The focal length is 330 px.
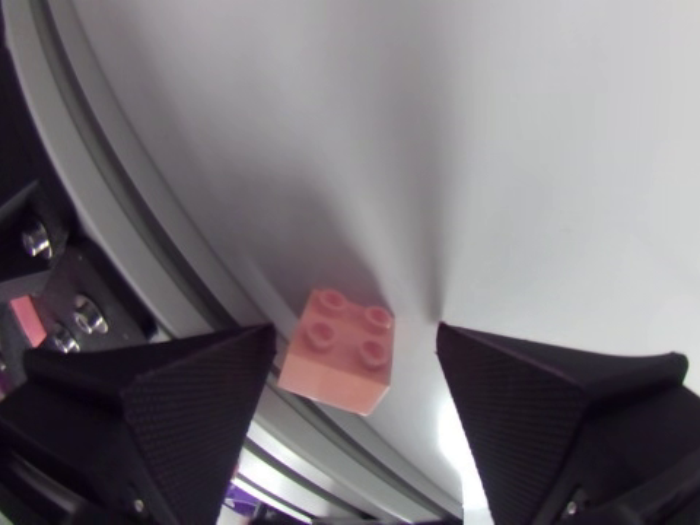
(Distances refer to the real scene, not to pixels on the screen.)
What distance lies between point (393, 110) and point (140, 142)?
89 millimetres

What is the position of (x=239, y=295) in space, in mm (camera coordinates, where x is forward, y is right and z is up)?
(118, -41, -12)

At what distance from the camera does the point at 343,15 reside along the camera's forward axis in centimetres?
6.9

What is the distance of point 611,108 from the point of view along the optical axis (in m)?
0.066

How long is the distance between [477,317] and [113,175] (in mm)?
130

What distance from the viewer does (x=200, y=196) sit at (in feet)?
0.344

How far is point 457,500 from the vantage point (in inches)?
8.25

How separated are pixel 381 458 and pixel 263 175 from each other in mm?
145

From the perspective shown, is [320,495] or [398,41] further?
[320,495]

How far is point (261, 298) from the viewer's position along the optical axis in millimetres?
123

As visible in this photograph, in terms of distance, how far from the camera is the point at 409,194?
0.093m

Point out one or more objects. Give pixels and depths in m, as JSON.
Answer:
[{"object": "salmon-pink brick", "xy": [334, 350], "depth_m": 0.094}]

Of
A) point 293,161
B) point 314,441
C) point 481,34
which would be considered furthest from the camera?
point 314,441

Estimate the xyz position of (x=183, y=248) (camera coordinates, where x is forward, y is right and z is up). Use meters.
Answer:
(0.100, -0.055, 0.004)

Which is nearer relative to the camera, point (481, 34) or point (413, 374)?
point (481, 34)

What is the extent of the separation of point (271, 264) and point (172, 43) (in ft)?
0.277

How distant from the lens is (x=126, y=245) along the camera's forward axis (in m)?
0.078

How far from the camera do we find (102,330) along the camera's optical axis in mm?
81
